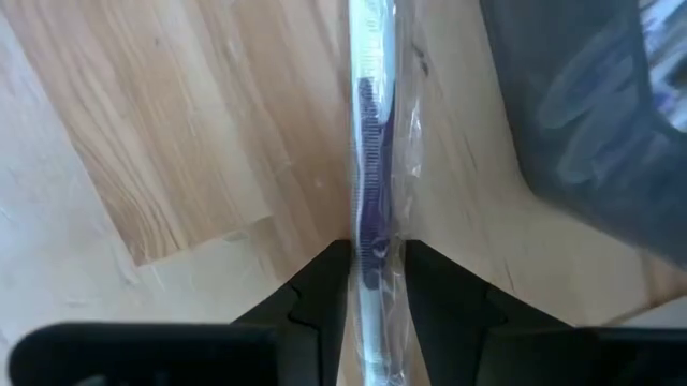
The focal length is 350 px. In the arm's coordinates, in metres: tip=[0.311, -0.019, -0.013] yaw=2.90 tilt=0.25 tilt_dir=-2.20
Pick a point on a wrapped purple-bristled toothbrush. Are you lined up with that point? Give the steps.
Wrapped purple-bristled toothbrush: at (369, 183)
Where the gripper would land: (377, 253)
Error right in the image ~ -0.003 m
Error up in the image ~ 0.022 m
Image right, in the arm's axes = (cos(yaw), sin(yaw)) = (cos(2.90), sin(2.90)) = (-0.971, 0.239)
Image up, in the arm's axes = (-sin(yaw), cos(yaw)) = (-0.239, -0.971)
Move = error right * image right + error up * image up = -0.003 * (-0.971, 0.239) + 0.022 * (-0.239, -0.971) = (-0.002, -0.022) m
New position = tip + move = (0.311, -0.019) + (-0.002, -0.022) = (0.309, -0.041) m
Distance to move = sqrt((-0.002)**2 + (-0.022)**2) = 0.022 m
Lined up (within 0.02 m)? 0.022 >= 0.02, so no
